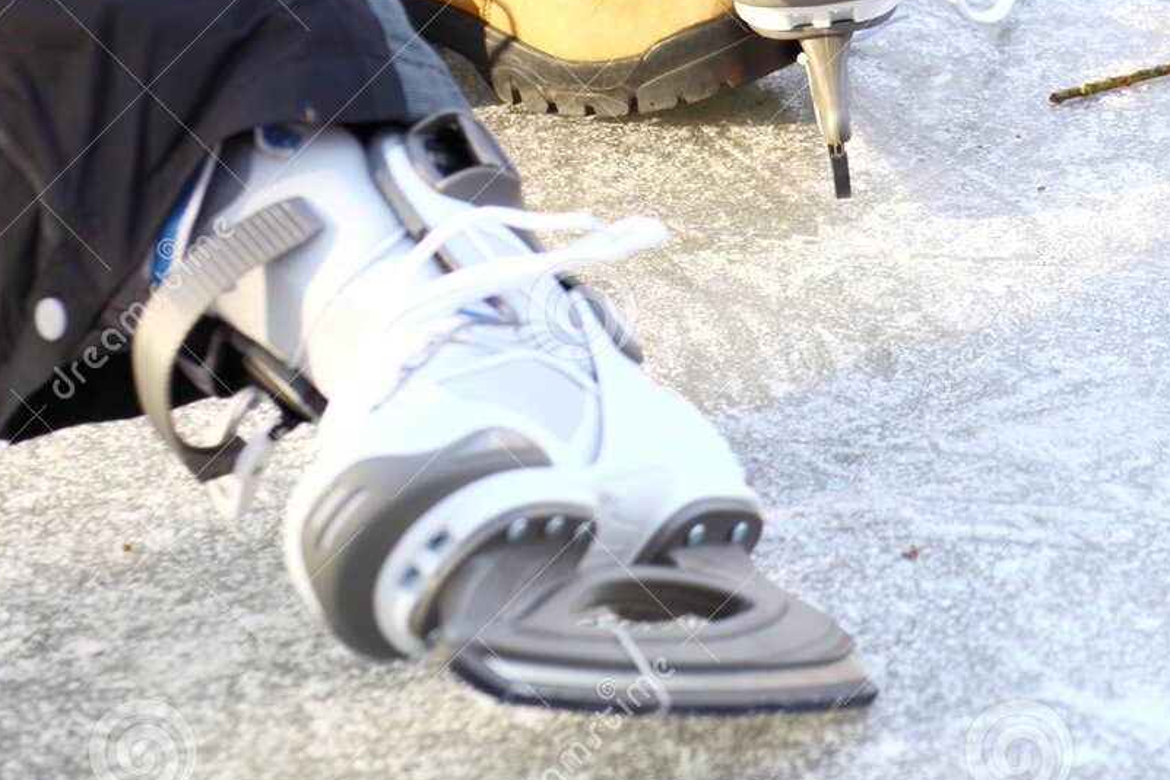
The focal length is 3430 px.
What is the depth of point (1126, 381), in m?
1.248
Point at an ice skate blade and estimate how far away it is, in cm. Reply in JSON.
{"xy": [649, 636], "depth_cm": 107.3}
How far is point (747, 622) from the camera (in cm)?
108.0
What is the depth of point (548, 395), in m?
1.062
